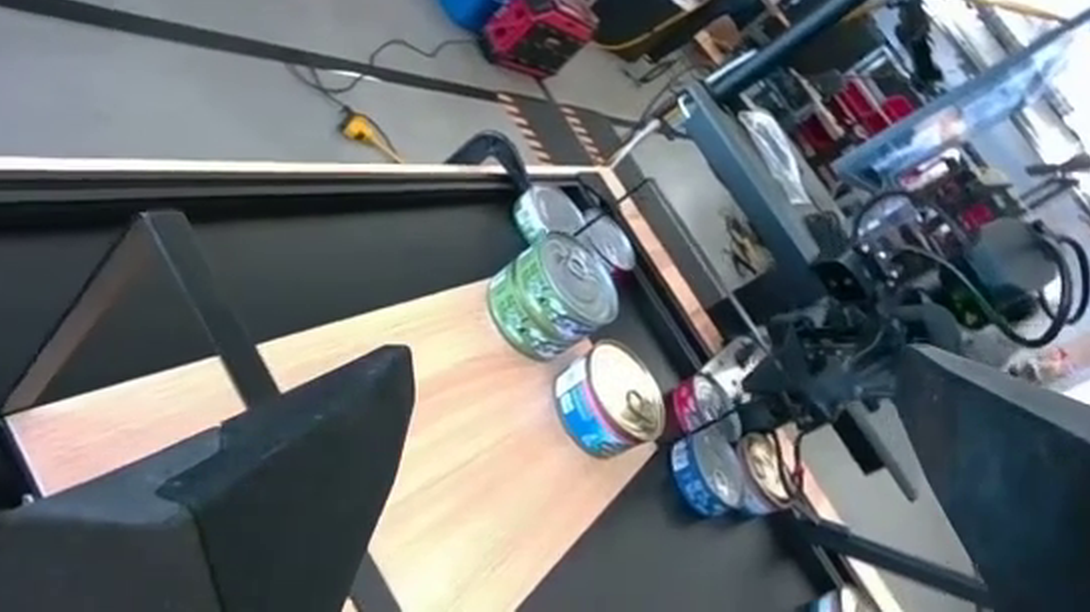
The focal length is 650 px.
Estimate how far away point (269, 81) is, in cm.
186.4
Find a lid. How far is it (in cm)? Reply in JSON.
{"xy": [623, 383], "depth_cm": 51.2}
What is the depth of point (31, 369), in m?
0.225
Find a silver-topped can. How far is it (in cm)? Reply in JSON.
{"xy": [547, 213], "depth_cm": 70.4}
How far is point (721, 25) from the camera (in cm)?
529.8
